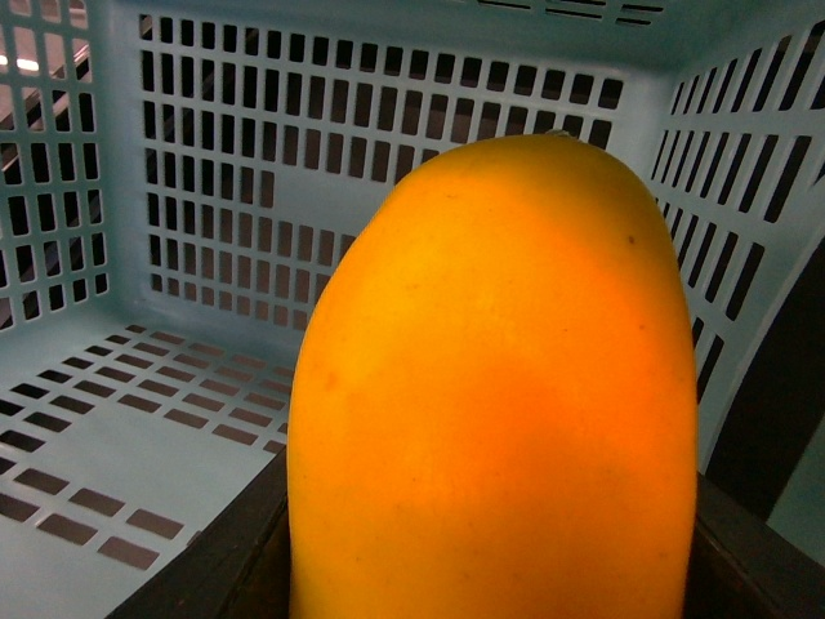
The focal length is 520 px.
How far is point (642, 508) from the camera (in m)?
0.061
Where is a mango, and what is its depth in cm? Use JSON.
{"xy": [496, 388], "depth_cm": 6.1}
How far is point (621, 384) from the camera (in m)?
0.061
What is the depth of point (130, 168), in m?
0.329
